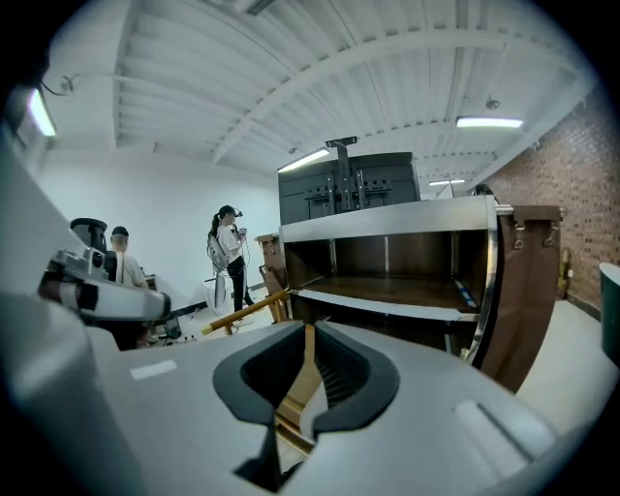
The estimated depth of the shelf at (387, 288) from the camera is 0.58 m.
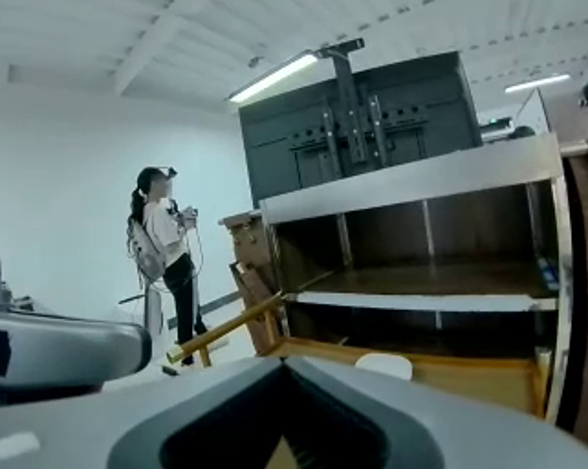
The estimated depth of the point at (81, 184) from the camera is 2.31 m.
